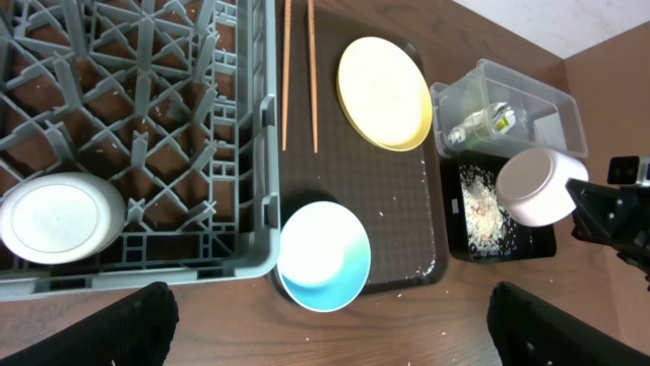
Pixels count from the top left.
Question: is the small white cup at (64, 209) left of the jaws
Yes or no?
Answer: Yes.

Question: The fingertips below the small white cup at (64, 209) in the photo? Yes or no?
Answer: Yes.

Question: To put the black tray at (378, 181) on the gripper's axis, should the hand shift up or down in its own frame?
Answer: You'd move down.

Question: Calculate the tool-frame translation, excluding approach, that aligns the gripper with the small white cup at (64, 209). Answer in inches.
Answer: Go 6.7in to the left and 1.4in down.

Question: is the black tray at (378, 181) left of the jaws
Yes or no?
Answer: No.

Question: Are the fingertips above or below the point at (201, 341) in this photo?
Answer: The fingertips appear above the point at (201, 341) in the photo.

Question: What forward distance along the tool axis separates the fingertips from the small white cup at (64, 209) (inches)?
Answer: 4.3in along the approach axis.

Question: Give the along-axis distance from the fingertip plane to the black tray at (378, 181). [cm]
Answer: I'd say 36.7cm.

